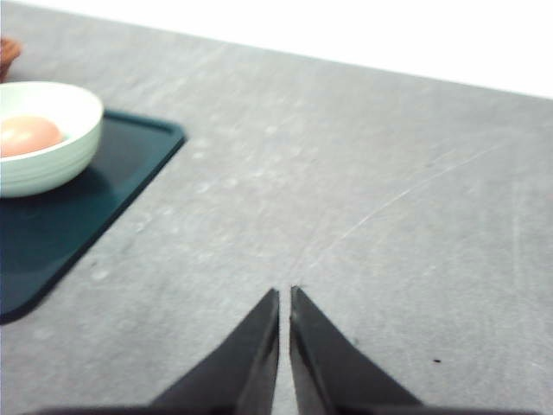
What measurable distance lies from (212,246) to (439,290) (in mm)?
180

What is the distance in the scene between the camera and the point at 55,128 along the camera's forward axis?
0.346 meters

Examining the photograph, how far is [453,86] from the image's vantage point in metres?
0.650

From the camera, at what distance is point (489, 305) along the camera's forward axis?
0.297 m

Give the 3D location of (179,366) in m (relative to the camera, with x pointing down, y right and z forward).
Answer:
(0.096, -0.063, 0.236)

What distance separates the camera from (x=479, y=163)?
1.515ft

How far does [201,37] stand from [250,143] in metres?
0.365

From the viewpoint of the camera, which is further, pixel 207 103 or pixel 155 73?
pixel 155 73

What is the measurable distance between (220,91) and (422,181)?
0.296m

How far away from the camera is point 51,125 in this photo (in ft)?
1.128

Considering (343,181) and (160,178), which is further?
(343,181)

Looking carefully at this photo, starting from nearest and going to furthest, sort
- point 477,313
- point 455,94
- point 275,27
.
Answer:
point 477,313 → point 455,94 → point 275,27

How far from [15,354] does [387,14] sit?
64.9cm

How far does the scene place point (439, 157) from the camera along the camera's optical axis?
46.3cm

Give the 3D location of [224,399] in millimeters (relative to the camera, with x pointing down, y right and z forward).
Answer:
(33, -10, 68)

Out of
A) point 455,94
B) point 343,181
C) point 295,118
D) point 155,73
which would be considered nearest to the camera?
point 343,181

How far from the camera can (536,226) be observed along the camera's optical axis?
0.378 meters

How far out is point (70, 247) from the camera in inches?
11.35

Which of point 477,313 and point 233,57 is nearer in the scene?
point 477,313

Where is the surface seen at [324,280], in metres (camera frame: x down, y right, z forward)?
(0.057, 0.031, 0.299)

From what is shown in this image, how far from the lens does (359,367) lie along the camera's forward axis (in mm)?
78

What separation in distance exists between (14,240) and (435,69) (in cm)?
64.2

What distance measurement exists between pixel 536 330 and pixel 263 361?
10.99 inches
